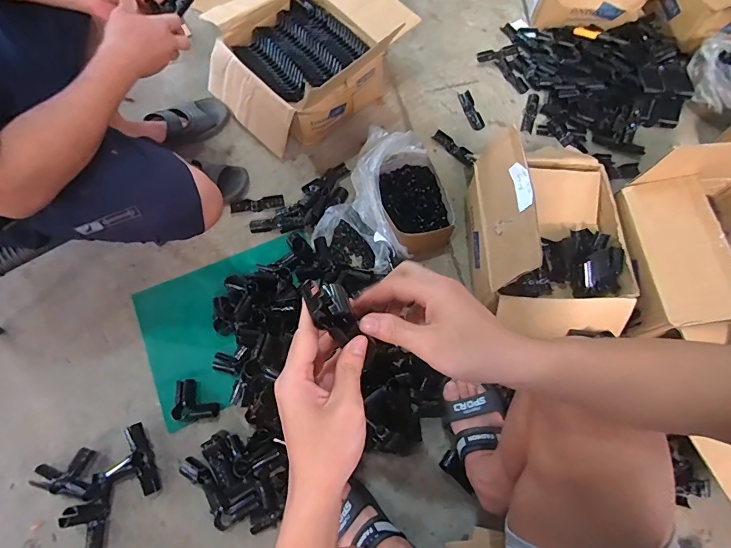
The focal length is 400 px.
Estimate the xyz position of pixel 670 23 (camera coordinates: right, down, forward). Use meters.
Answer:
(0.864, -0.708, 1.125)

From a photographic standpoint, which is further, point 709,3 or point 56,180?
point 709,3

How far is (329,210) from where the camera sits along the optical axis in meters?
0.92

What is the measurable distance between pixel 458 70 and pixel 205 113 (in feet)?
2.28

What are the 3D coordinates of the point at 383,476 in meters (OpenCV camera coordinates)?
(0.036, 0.395, 0.771)

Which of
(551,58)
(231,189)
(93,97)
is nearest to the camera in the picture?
(93,97)

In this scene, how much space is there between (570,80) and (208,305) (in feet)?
3.50

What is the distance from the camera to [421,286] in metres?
0.33

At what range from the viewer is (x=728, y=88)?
3.281 ft

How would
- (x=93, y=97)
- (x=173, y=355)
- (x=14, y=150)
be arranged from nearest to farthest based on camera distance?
(x=14, y=150) → (x=93, y=97) → (x=173, y=355)

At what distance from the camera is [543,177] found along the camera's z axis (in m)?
0.87

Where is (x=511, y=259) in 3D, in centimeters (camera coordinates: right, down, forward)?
(26.4, -2.6, 71.4)

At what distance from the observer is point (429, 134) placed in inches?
41.12

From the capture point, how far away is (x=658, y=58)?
107.1 centimetres

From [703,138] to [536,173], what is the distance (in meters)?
0.56

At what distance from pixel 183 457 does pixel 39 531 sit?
26.7 centimetres

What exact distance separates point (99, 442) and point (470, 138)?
3.526 ft

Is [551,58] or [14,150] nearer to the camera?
[14,150]

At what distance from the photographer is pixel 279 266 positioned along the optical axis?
887 mm

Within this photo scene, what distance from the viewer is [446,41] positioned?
1.16m

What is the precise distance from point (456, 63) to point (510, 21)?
0.23 m

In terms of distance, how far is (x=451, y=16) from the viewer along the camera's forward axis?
1202mm
